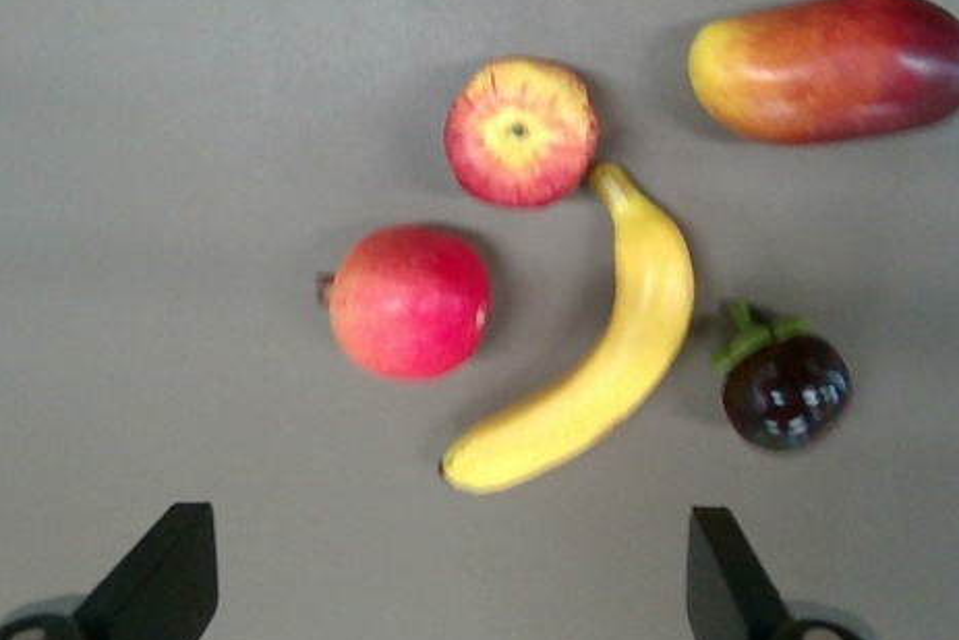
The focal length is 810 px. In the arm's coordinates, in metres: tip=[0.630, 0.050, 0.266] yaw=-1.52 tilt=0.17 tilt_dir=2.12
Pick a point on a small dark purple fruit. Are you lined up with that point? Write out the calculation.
Small dark purple fruit: pixel (788, 382)
Going straight down, the gripper lands at: (560, 276)
Error right in the picture ≈ 0.109 m
Error up in the picture ≈ -0.038 m
Picture right, in the arm's axes = (cos(yaw), sin(yaw)) = (cos(-1.52), sin(-1.52)) = (0.051, -0.999)
Picture up, in the arm's axes = (-sin(yaw), cos(yaw)) = (0.999, 0.051)
Move = error right × picture right + error up × picture up = 0.109 × (0.051, -0.999) + (-0.038) × (0.999, 0.051) = (-0.032, -0.111) m
Goal = tip + move = (0.630, 0.050) + (-0.032, -0.111) = (0.598, -0.061) m
Length of the move = √((-0.032)² + (-0.111)²) = 0.116 m
Lined up (within 0.02 m)? 0.116 ≥ 0.02, so no
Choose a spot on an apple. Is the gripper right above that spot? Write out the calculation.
Apple: pixel (520, 129)
Going straight down, the gripper lands at: (560, 276)
Error right in the picture ≈ -0.012 m
Error up in the picture ≈ 0.080 m
Picture right, in the arm's axes = (cos(yaw), sin(yaw)) = (cos(-1.52), sin(-1.52)) = (0.051, -0.999)
Picture up, in the arm's axes = (-sin(yaw), cos(yaw)) = (0.999, 0.051)
Move = error right × picture right + error up × picture up = -0.012 × (0.051, -0.999) + 0.080 × (0.999, 0.051) = (0.079, 0.016) m
Goal = tip + move = (0.630, 0.050) + (0.079, 0.016) = (0.709, 0.066) m
Length of the move = √(0.079² + 0.016²) = 0.081 m
Lined up (within 0.02 m)? 0.081 ≥ 0.02, so no
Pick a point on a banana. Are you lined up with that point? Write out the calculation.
Banana: pixel (562, 419)
Going straight down, the gripper lands at: (560, 276)
Error right in the picture ≈ 0.003 m
Error up in the picture ≈ -0.066 m
Picture right, in the arm's axes = (cos(yaw), sin(yaw)) = (cos(-1.52), sin(-1.52)) = (0.051, -0.999)
Picture up, in the arm's axes = (-sin(yaw), cos(yaw)) = (0.999, 0.051)
Move = error right × picture right + error up × picture up = 0.003 × (0.051, -0.999) + (-0.066) × (0.999, 0.051) = (-0.066, -0.006) m
Goal = tip + move = (0.630, 0.050) + (-0.066, -0.006) = (0.564, 0.044) m
Length of the move = √((-0.066)² + (-0.006)²) = 0.066 m
Lined up (within 0.02 m)? 0.066 ≥ 0.02, so no
